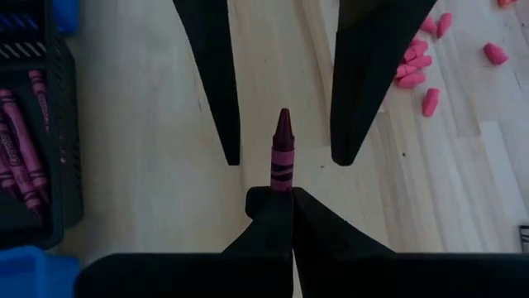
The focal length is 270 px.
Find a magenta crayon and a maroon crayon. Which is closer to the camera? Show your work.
Magenta crayon: pixel (10, 107), depth ≈ 19.6 cm
Maroon crayon: pixel (283, 151), depth ≈ 9.6 cm
Compare the depths: 9.6 < 19.6
Closer: maroon crayon
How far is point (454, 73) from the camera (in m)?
0.27
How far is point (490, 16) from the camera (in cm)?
29.1
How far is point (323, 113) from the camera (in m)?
0.24
